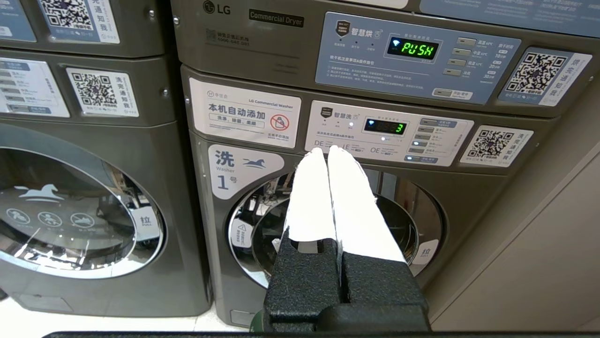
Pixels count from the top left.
The beige wall at pixel (539, 262) appears at a camera distance of 801 millimeters.
In this photo, of the point at (557, 228) and the point at (40, 258), the one closer to the camera is the point at (557, 228).
Along the camera's viewing axis, the point at (491, 93) is 480 millimeters out.
Measured from the camera, the closer of the point at (480, 293) and the point at (517, 244) is the point at (517, 244).
The depth of the point at (385, 116) is 510 millimeters.
The distance between the lens and the point at (332, 80) is 472 millimeters.
Straight-line distance, the point at (332, 80) to the beige wall at pixel (539, 262): 771 millimeters.
